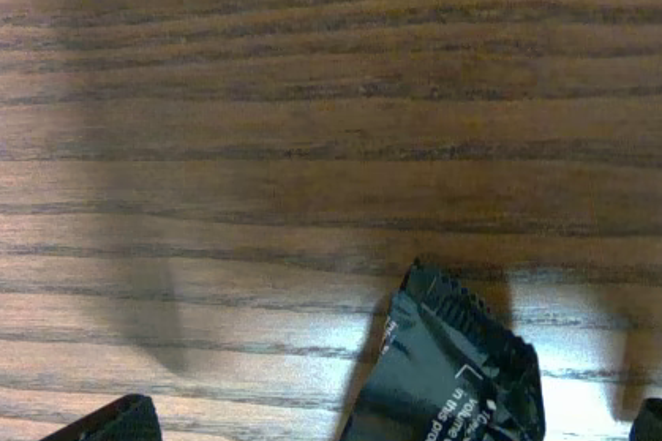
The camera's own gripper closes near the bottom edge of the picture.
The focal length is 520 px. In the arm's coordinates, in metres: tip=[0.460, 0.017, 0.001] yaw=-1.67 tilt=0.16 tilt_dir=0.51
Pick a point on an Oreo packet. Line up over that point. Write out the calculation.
Oreo packet: pixel (446, 411)
Going straight down, the gripper lands at: (384, 426)
Gap right in the picture ≈ 0.011 m
Gap up in the picture ≈ 0.012 m
Picture right, in the arm's axes = (cos(yaw), sin(yaw)) = (cos(-1.67), sin(-1.67)) = (-0.099, -0.995)
Picture up, in the arm's axes = (-sin(yaw), cos(yaw)) = (0.995, -0.099)
Move = gap right × picture right + gap up × picture up = 0.011 × (-0.099, -0.995) + 0.012 × (0.995, -0.099) = (0.011, -0.012) m
Target = tip + move = (0.460, 0.017) + (0.011, -0.012) = (0.471, 0.005) m
Length of the move = √(0.011² + (-0.012)²) = 0.016 m
Lined up before the move (within 0.02 m)? 0.016 < 0.02, so yes
